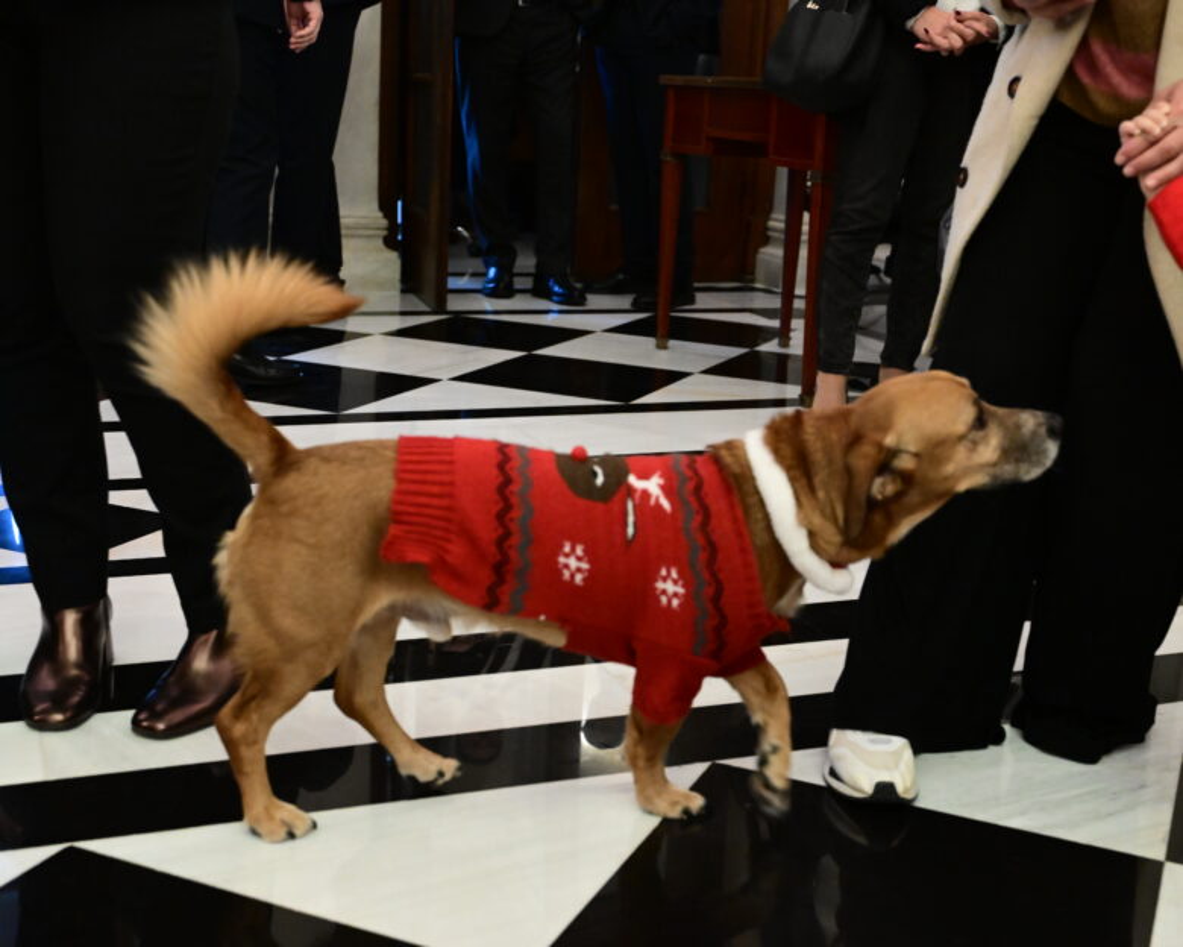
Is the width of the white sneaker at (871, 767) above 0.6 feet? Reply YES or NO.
NO
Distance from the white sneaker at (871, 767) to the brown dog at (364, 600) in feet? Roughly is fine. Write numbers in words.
two feet
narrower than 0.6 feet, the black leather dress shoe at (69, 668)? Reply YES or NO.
YES
